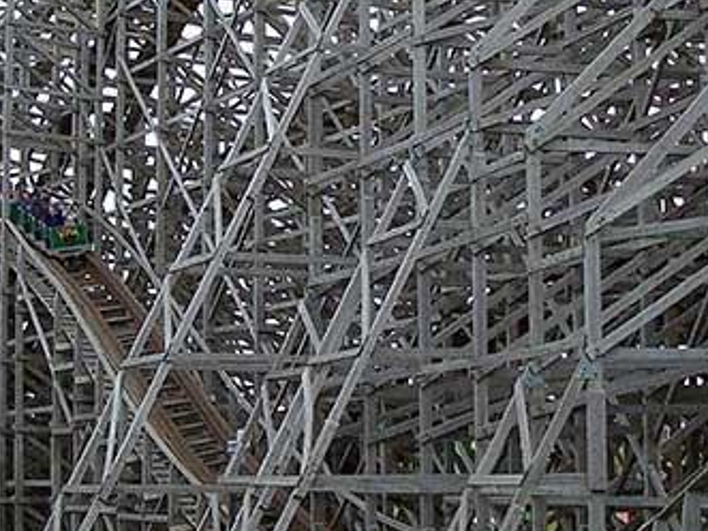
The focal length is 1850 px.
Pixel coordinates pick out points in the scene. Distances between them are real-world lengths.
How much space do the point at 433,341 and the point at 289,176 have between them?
102 inches

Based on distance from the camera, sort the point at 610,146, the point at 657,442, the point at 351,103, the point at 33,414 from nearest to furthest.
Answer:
the point at 610,146
the point at 657,442
the point at 351,103
the point at 33,414

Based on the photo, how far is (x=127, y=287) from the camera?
22.5 meters

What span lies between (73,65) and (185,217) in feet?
10.5

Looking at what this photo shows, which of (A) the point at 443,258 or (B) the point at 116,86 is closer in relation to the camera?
(A) the point at 443,258

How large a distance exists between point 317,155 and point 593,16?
294 cm

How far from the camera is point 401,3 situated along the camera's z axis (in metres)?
17.2

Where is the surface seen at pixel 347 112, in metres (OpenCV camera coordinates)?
(-0.07, -1.74, 21.06)

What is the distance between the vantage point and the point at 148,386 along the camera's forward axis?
59.0ft

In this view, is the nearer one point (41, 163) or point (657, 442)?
point (657, 442)

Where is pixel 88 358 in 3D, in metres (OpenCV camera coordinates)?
(-2.95, 1.04, 20.57)

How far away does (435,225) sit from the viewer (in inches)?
570

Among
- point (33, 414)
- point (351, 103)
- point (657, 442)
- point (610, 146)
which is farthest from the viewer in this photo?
point (33, 414)

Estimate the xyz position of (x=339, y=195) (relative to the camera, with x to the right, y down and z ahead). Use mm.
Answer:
(-154, -713, 18958)

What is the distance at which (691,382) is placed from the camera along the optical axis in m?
15.0

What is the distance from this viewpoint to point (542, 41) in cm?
1645

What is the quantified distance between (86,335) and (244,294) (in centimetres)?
199

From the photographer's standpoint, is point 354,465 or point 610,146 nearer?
point 610,146

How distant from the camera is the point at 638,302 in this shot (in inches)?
535

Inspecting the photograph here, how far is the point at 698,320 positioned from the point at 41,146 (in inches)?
492

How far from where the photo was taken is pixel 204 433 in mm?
19393

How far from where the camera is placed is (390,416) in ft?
56.4

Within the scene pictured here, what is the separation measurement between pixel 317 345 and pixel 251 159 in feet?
9.26
